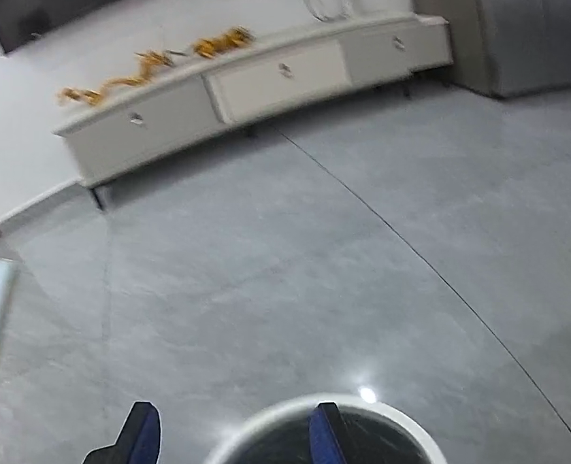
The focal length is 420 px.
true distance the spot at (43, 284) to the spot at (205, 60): 1.11 m
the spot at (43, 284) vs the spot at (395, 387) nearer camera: The spot at (395, 387)
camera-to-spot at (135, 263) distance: 1.25 m
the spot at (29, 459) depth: 0.69 m
